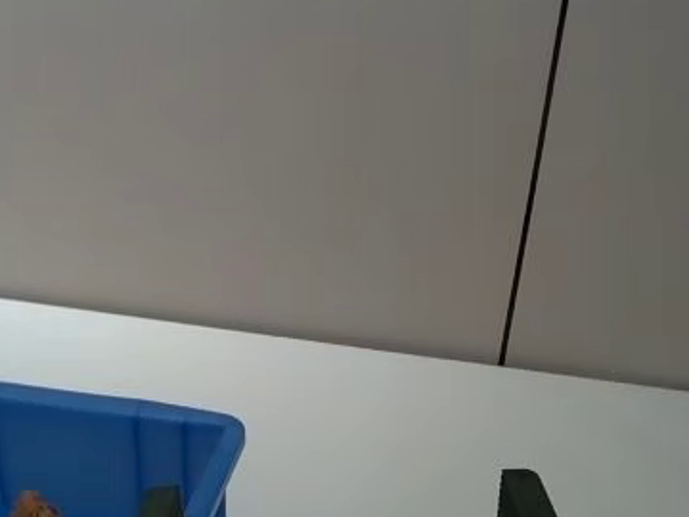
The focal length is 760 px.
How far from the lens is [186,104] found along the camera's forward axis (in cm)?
53.0

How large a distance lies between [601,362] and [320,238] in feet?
0.745

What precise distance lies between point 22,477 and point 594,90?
40.7cm

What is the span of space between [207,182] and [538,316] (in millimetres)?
260

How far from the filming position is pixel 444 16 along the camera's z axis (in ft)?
1.603

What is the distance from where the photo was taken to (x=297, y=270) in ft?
1.852

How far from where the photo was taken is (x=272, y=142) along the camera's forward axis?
0.532 meters

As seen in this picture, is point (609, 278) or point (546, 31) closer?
point (546, 31)

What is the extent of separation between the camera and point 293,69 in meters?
0.512

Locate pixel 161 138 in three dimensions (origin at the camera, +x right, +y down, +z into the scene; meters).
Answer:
(-0.131, -0.085, 0.541)

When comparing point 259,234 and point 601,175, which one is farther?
point 259,234

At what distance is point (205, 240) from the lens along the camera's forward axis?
56.5cm

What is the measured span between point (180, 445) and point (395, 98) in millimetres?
276

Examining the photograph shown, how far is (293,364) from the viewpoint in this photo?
542mm

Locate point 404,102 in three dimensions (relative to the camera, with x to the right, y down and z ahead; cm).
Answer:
(4.0, -10.3, 51.1)

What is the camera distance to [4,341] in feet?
1.761

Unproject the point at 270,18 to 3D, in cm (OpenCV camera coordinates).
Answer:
(-4.9, -15.7, 50.3)

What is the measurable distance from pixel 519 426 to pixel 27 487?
0.301 metres

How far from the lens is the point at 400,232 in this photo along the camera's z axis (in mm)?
543

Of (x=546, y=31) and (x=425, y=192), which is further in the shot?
(x=425, y=192)

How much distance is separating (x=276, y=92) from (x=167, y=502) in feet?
1.299
